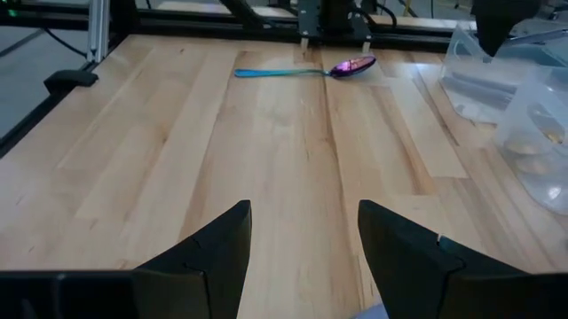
In a frame centered on the handle at x=241, y=72 with image x pointing right, is the x coordinate of the iridescent spoon at x=351, y=66 negative or positive?
=> Positive.
If the picture were rotated 90 degrees to the left, would the iridescent spoon at x=351, y=66 sit below or above the handle at x=241, y=72?
=> Above.
